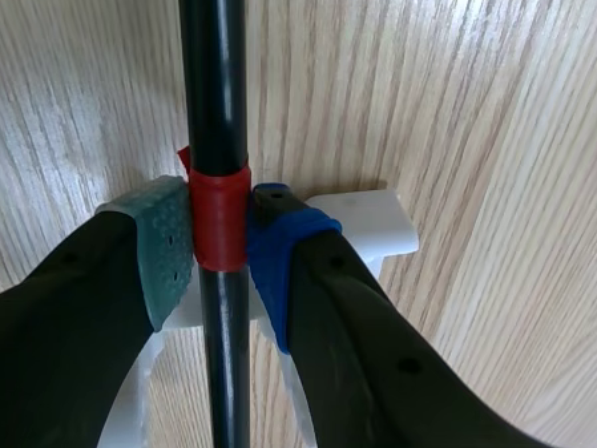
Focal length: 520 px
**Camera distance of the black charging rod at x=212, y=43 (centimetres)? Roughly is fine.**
That's 9 centimetres.

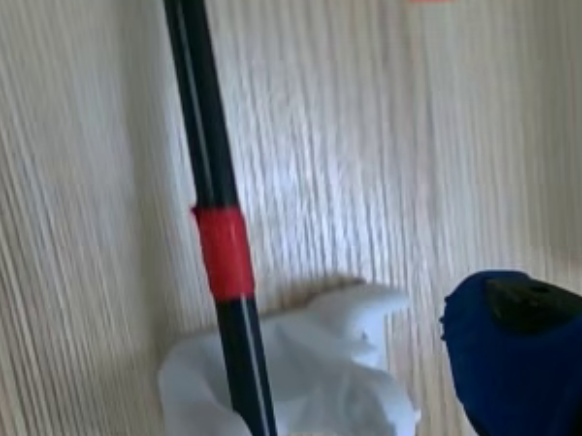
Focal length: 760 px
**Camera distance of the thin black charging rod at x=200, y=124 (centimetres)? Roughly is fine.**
That's 21 centimetres.

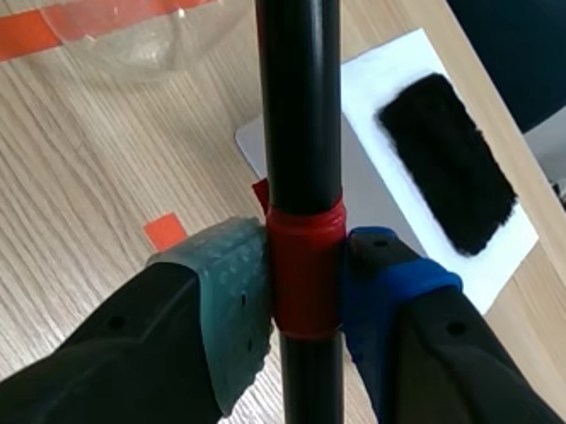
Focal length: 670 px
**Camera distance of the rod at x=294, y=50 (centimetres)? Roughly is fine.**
That's 10 centimetres.

